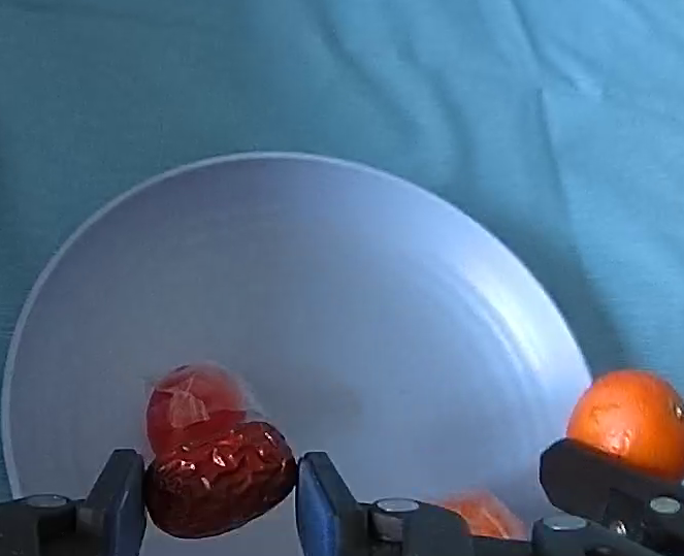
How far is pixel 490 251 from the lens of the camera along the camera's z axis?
288 mm

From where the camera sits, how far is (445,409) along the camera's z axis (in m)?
0.27

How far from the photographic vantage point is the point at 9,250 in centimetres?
25.3

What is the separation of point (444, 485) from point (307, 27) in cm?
23.3

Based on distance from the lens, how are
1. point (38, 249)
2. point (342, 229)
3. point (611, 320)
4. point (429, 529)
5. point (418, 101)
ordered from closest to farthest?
point (429, 529)
point (38, 249)
point (342, 229)
point (611, 320)
point (418, 101)

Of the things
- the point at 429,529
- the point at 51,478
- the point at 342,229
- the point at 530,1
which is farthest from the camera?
the point at 530,1

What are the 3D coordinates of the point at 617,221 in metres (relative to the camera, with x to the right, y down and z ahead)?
(0.135, -0.027, 0.357)

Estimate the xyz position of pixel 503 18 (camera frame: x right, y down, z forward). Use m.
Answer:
(0.097, -0.148, 0.420)

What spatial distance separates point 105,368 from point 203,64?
0.538 ft

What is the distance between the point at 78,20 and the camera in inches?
12.93

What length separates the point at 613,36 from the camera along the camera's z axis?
1.460 ft

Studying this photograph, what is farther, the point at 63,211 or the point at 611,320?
the point at 611,320

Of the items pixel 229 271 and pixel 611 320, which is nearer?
pixel 229 271

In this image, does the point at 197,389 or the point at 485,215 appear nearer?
the point at 197,389

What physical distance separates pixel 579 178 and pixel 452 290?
122mm

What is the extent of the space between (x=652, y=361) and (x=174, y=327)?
0.20 metres

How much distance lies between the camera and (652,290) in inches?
13.36

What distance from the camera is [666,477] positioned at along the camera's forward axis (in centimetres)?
18.3

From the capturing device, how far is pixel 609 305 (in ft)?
1.07

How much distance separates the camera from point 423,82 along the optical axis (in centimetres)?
37.1

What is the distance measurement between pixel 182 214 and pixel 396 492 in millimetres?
119

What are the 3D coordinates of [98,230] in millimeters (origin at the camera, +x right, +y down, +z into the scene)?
(-79, -16, 241)

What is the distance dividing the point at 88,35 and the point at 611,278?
0.26 metres
